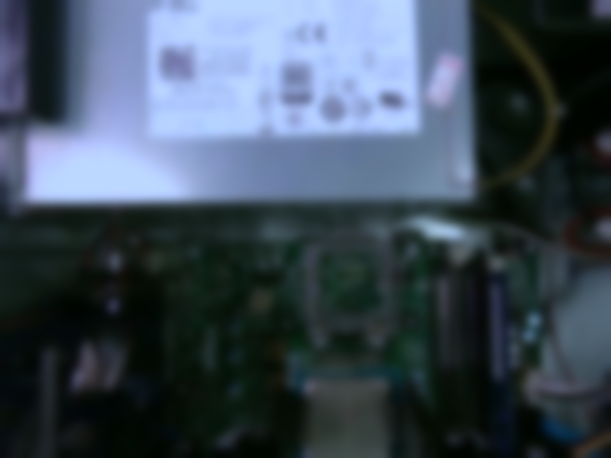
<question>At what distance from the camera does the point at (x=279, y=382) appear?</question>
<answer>255 mm</answer>
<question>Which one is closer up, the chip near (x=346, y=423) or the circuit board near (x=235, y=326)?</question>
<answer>the chip</answer>
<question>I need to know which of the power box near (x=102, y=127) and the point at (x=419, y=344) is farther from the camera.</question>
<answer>the point at (x=419, y=344)</answer>
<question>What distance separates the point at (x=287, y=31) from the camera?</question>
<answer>128 mm</answer>
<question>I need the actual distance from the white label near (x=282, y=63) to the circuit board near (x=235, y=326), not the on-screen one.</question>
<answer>171 mm</answer>
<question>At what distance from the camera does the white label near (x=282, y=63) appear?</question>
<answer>127 mm</answer>
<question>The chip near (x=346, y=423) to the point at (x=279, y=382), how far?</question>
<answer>113 mm</answer>
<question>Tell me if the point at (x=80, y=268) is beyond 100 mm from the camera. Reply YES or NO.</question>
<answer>YES</answer>
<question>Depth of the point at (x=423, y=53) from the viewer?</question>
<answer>127 mm</answer>
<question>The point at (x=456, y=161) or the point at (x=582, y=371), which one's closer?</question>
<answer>the point at (x=456, y=161)</answer>
